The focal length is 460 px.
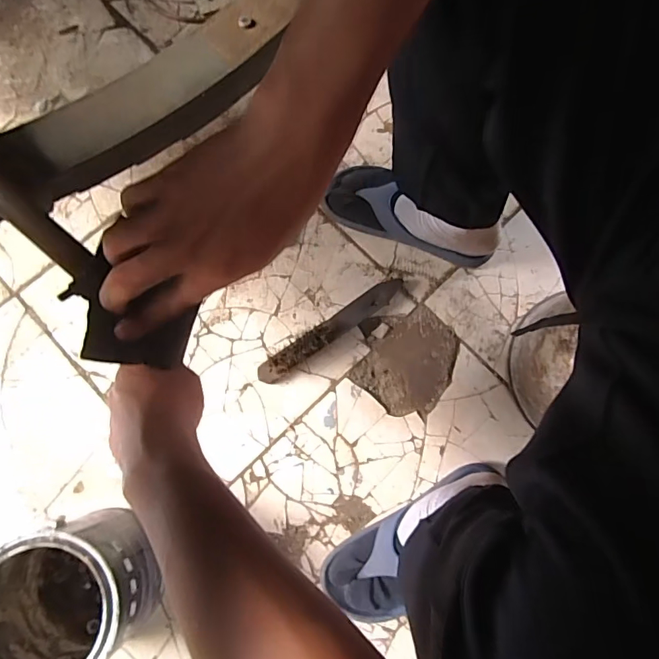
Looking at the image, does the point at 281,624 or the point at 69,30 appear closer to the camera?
the point at 281,624

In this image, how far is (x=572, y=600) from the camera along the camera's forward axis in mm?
179

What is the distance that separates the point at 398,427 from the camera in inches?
24.42

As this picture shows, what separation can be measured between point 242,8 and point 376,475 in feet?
1.822

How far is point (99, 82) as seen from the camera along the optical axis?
28.86 inches

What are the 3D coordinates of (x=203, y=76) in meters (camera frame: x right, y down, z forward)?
(-0.119, -0.239, 0.436)

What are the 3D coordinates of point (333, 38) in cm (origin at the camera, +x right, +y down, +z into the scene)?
(0.2, -13.9, 22.1)

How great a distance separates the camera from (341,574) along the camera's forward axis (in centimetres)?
53.9

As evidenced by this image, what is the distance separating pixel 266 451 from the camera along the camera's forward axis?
61.4 centimetres

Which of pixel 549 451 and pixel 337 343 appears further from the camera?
pixel 337 343

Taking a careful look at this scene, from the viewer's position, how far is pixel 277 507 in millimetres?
599

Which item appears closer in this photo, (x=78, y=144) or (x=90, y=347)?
(x=90, y=347)

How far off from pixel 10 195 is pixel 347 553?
1.605 feet

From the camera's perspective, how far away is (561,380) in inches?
20.37

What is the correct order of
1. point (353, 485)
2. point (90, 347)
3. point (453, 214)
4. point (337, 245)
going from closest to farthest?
point (90, 347) → point (453, 214) → point (353, 485) → point (337, 245)

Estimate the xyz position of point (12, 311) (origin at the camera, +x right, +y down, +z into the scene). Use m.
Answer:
(-0.441, -0.025, 0.643)

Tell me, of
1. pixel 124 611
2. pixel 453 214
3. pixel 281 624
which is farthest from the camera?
pixel 453 214

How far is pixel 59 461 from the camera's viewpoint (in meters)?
0.604

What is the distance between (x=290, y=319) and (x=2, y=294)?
406 millimetres

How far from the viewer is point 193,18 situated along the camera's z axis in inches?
29.80

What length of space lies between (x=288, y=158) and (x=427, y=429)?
463 mm

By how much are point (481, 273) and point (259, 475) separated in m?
0.413

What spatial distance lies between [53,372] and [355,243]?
45.5 cm
